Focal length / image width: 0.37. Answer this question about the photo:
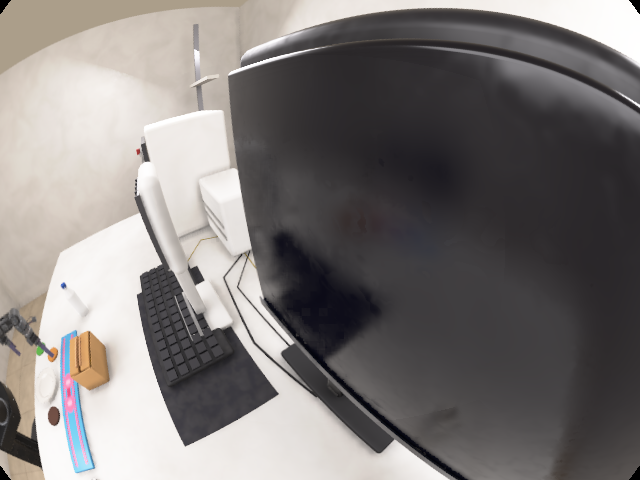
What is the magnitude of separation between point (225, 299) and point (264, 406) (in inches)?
19.97

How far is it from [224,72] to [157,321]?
2857 millimetres

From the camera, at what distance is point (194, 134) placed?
1097 mm

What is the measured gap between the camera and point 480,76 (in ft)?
0.273

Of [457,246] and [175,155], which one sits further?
[175,155]

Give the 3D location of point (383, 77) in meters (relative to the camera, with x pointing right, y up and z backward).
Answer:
(0.043, 0.109, -0.129)

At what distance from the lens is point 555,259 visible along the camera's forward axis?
85 mm

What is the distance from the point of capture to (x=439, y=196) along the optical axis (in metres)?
0.137

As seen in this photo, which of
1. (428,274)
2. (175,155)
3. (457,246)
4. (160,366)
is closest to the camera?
(457,246)

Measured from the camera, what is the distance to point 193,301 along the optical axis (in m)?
0.805

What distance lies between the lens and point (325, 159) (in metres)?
0.209

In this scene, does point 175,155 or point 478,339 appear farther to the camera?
point 175,155

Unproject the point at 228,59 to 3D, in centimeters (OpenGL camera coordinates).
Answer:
(-113.2, 223.4, -216.6)

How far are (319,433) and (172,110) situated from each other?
3112 mm

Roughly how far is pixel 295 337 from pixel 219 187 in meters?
0.904

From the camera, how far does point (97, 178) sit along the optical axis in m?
1.786

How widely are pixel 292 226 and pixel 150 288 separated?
3.426 ft

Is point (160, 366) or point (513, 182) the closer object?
point (513, 182)

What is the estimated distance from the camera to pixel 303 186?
25.3 centimetres

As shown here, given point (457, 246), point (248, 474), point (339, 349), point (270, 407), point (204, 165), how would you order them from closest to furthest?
point (457, 246), point (339, 349), point (248, 474), point (270, 407), point (204, 165)

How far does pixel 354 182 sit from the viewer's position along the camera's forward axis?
0.193m

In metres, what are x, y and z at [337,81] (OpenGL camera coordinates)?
(0.014, 0.126, -0.158)

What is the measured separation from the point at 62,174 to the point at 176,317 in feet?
8.494
